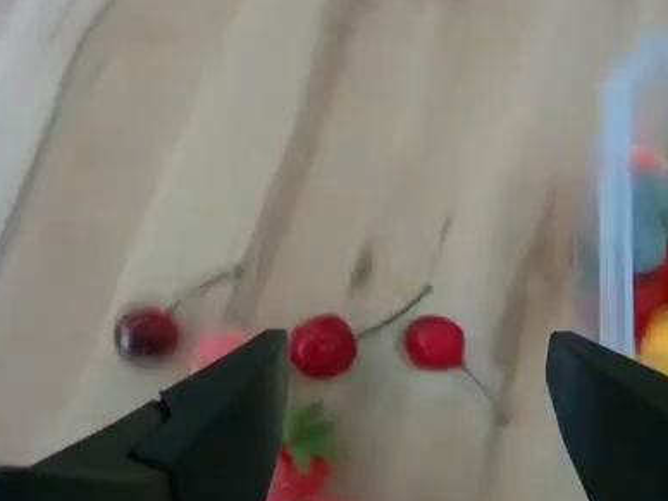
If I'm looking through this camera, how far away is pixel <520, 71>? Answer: about 259 millimeters
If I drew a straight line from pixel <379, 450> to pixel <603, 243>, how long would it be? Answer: about 115 millimeters
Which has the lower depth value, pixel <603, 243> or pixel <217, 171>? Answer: pixel <603, 243>
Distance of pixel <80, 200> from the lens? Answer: about 238 millimeters
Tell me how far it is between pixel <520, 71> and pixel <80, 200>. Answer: about 204 millimeters
